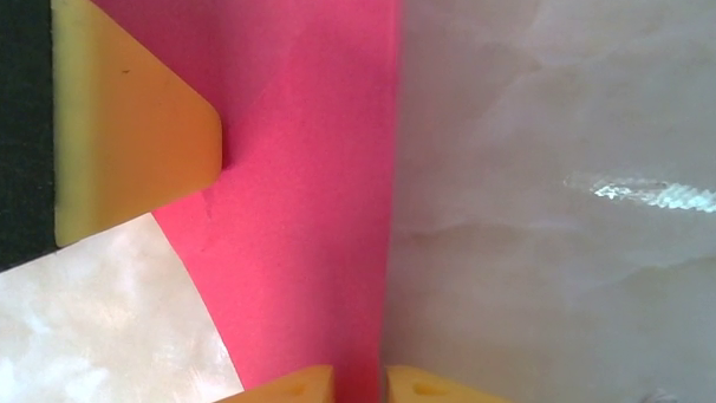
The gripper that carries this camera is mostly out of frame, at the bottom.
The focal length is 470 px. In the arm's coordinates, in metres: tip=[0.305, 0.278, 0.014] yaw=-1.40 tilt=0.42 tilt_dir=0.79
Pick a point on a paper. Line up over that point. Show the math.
Paper: at (272, 17)
Going straight down, the gripper lands at: (370, 370)
Gap right in the picture ≈ -0.021 m
Gap up in the picture ≈ 0.075 m
Picture right, in the arm's axes = (cos(yaw), sin(yaw)) = (cos(-1.40), sin(-1.40)) = (0.170, -0.985)
Picture up, in the arm's axes = (-sin(yaw), cos(yaw)) = (0.985, 0.170)
Move = gap right × picture right + gap up × picture up = -0.021 × (0.170, -0.985) + 0.075 × (0.985, 0.170) = (0.070, 0.033) m
Goal = tip + move = (0.305, 0.278) + (0.070, 0.033) = (0.375, 0.311) m
Distance to move = √(0.070² + 0.033²) = 0.077 m
Lined up before the move (within 0.02 m)? 0.077 ≥ 0.02, so no
